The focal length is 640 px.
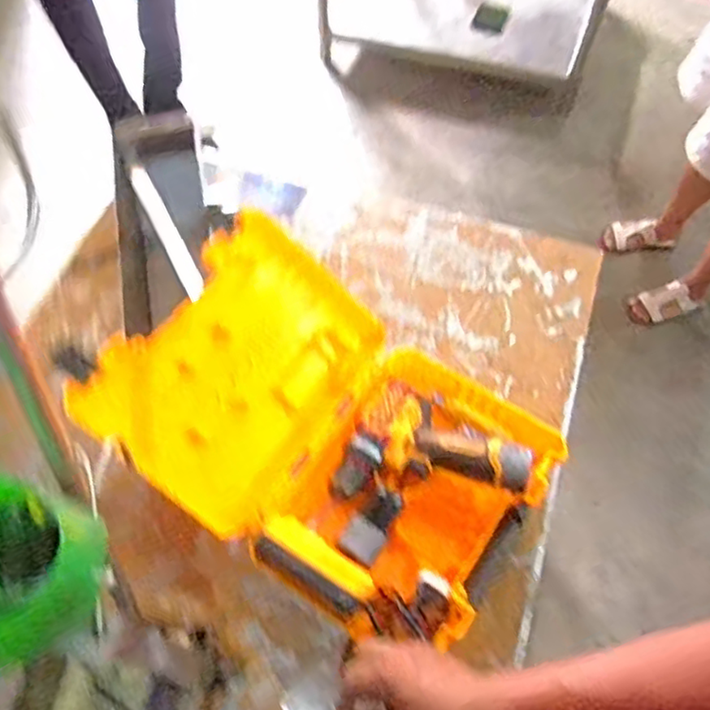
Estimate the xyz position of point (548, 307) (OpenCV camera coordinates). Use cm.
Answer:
(27.5, -6.8, 91.6)

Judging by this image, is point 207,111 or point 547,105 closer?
point 547,105

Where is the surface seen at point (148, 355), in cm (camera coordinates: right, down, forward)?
(-22.6, 0.0, 70.5)

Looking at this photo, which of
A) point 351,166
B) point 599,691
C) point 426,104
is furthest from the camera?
point 426,104

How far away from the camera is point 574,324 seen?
35.31 inches

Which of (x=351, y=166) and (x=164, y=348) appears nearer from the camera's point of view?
(x=164, y=348)

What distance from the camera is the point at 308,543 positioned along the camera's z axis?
0.699m

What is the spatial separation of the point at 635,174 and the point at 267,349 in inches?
68.29

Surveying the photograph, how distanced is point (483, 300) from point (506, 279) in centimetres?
5.5

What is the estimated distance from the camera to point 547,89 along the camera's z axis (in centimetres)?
212.1

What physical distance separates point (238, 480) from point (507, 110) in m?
1.855

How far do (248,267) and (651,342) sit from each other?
1274 millimetres

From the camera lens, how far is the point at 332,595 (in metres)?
0.668

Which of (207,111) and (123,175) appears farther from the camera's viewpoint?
(207,111)

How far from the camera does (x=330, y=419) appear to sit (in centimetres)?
78.1

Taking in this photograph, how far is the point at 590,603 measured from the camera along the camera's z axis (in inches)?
55.80

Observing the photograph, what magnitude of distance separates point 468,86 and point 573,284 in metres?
1.487

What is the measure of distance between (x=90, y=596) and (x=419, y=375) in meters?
0.473

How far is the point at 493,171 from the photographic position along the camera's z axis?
2.006 m

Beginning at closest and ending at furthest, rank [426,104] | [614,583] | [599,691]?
1. [599,691]
2. [614,583]
3. [426,104]

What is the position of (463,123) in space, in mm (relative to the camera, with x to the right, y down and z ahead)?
(371, -791, 2205)

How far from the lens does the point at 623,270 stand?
1.812 m

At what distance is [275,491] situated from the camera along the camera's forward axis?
0.746 m
